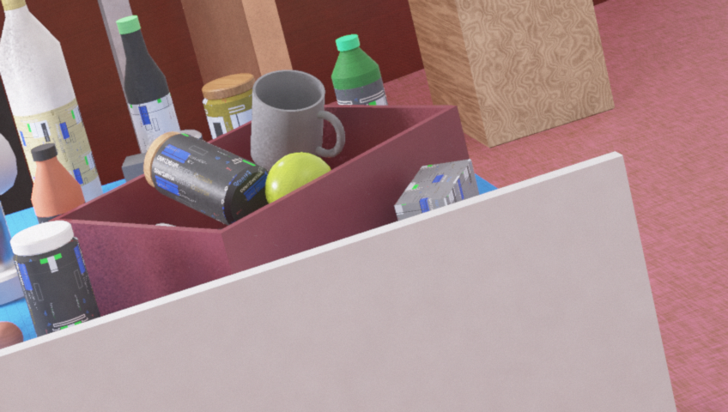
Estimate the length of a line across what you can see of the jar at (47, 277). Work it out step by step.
Actual span ≈ 7.1 cm
Opposite edges: (22, 285), (85, 266)
Span in pixels = √((85 − 22)² + (285 − 266)²) = 66 px
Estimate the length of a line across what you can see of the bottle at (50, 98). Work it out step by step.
Actual span ≈ 8.6 cm
Opposite edges: (12, 110), (73, 92)
Span in pixels = √((73 − 12)² + (110 − 92)²) = 64 px
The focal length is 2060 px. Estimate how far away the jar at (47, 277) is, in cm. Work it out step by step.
Distance = focal length × actual span ÷ span in pixels = 2060 × 7.1 ÷ 66 = 221.6 cm
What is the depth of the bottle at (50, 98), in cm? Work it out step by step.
Distance = focal length × actual span ÷ span in pixels = 2060 × 8.6 ÷ 64 = 276.8 cm
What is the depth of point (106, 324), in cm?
196.7
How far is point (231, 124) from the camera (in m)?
2.902
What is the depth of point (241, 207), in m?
2.353
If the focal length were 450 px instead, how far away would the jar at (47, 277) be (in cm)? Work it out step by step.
Distance = focal length × actual span ÷ span in pixels = 450 × 7.1 ÷ 66 = 48.4 cm
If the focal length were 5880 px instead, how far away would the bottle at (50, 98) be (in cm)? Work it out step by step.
Distance = focal length × actual span ÷ span in pixels = 5880 × 8.6 ÷ 64 = 790.1 cm
